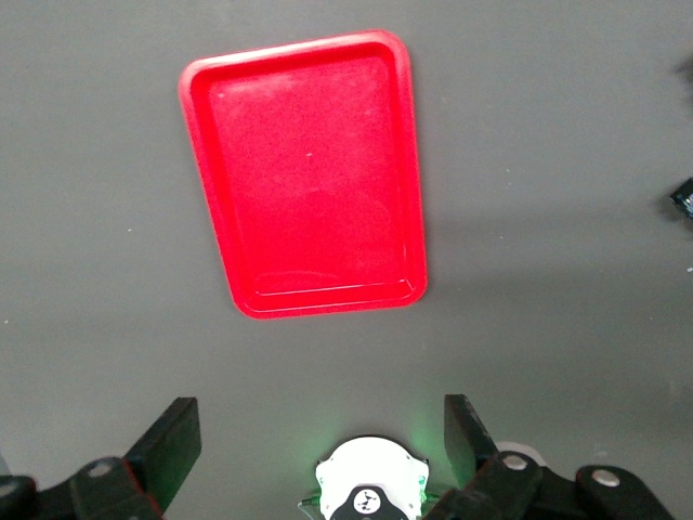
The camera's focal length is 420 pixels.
Query: How far forward until the jaws are level with the red tray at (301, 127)? Tell me briefly.
Result: Around 371 millimetres to go.
Query: Report the red tray's offset above or below the gripper's aim line in the gripper's own frame. Tell me briefly.
Result: Estimate: 200 millimetres up.
